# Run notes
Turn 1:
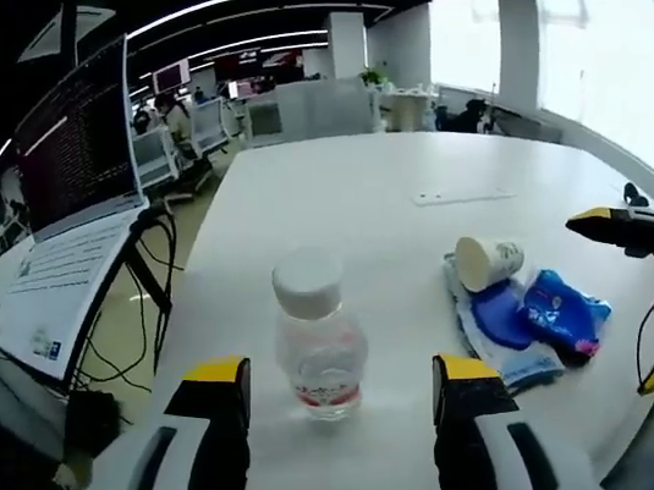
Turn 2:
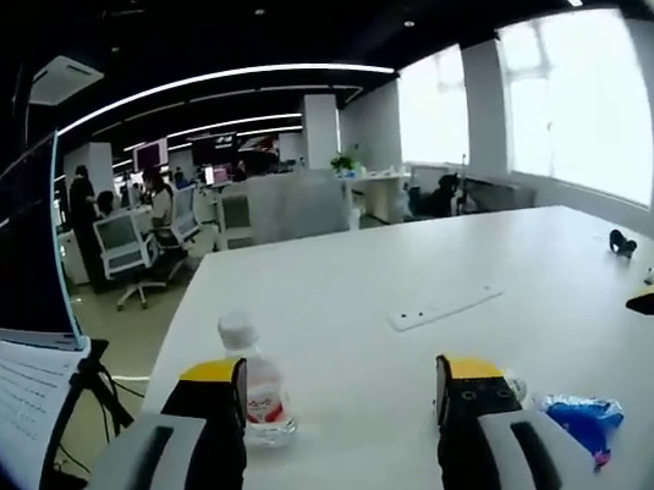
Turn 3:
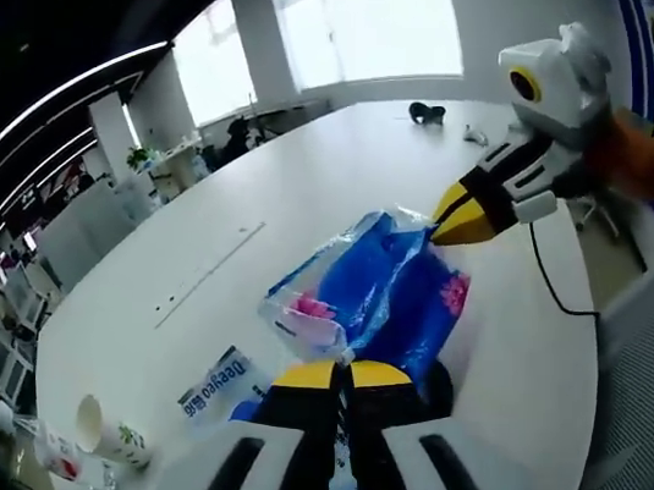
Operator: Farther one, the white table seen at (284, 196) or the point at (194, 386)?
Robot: the white table seen at (284, 196)
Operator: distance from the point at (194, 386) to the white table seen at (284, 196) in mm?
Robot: around 460 millimetres
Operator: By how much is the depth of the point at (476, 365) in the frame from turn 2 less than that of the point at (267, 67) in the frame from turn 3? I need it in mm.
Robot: 2308 millimetres
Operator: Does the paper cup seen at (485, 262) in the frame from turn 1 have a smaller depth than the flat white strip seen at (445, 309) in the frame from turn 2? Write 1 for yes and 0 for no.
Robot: 1
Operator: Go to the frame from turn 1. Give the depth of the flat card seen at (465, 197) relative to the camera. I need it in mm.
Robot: around 511 millimetres
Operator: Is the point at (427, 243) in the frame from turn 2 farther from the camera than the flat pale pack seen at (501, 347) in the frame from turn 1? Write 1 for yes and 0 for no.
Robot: 1
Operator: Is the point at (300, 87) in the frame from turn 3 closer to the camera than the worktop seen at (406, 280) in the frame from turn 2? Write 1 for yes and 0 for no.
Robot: 0
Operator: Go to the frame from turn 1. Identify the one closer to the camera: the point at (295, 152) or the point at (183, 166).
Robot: the point at (295, 152)
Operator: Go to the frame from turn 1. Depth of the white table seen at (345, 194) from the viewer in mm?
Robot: around 550 millimetres
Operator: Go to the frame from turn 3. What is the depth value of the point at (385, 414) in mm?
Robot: around 63 millimetres
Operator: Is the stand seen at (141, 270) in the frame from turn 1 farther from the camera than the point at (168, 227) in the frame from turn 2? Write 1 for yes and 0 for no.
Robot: 0
